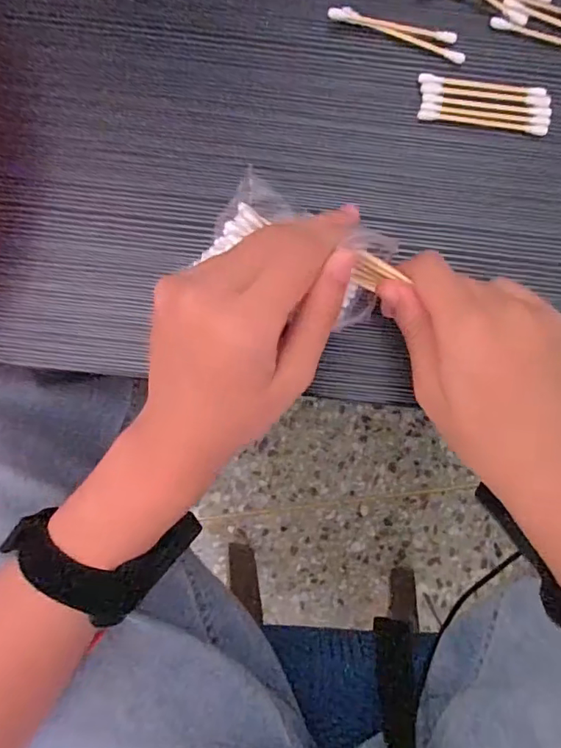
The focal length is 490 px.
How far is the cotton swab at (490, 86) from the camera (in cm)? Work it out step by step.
Endpoints: (417, 77), (547, 92)
Actual size ≈ 7.1 cm
Size in the image = √((547 - 417)² + (92 - 77)²) = 131 px
Distance = focal length · actual size / size in the image = 490 · 7.1 / 131 = 26.6 cm
